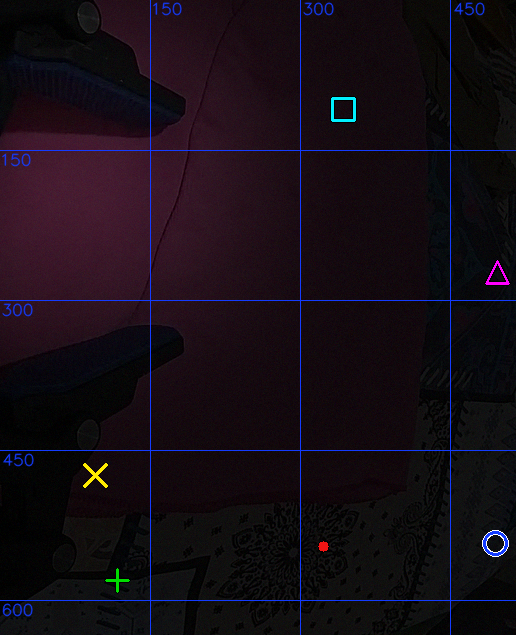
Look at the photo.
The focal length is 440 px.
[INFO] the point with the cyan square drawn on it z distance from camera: 16.2 cm.
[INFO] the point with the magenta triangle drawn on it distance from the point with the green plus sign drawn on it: 34.1 cm.
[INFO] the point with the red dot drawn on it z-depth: 25.9 cm.
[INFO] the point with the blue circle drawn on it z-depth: 34.8 cm.
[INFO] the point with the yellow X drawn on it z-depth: 11.2 cm.
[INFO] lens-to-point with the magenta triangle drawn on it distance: 32.4 cm.
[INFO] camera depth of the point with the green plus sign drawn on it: 16.7 cm.
